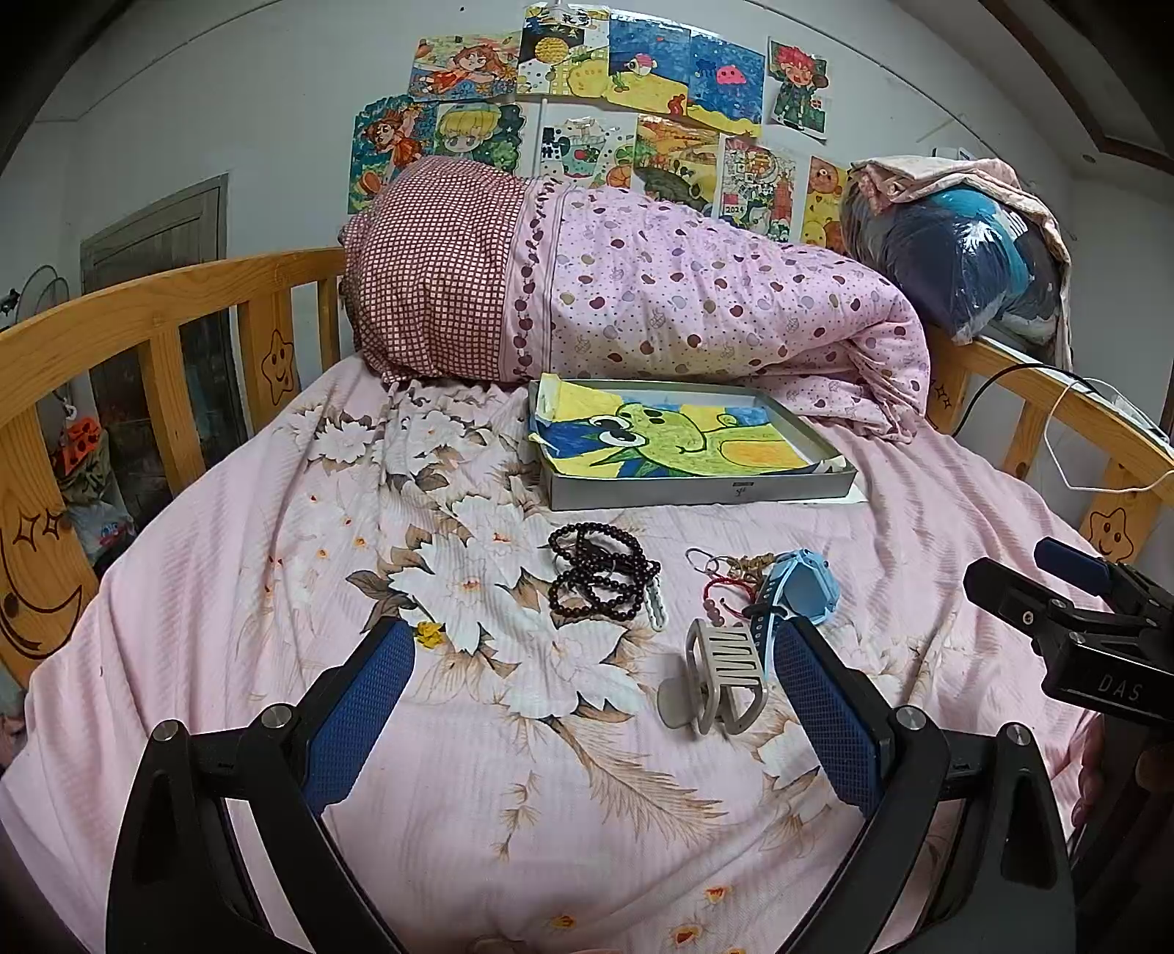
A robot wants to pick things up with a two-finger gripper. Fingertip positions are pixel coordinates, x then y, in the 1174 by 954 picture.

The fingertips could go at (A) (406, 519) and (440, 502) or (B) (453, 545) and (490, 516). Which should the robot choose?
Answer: A

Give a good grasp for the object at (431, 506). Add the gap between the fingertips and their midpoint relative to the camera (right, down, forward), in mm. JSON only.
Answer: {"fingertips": [[398, 526], [448, 498]], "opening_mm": 55, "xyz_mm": [-135, 14, 351]}

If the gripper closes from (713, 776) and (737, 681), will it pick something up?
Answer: No

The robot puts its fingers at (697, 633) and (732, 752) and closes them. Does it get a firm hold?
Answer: Yes

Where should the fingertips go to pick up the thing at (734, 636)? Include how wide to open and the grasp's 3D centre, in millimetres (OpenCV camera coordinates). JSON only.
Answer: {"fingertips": [[645, 693], [764, 657]], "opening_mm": 79, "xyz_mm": [67, 100, 229]}

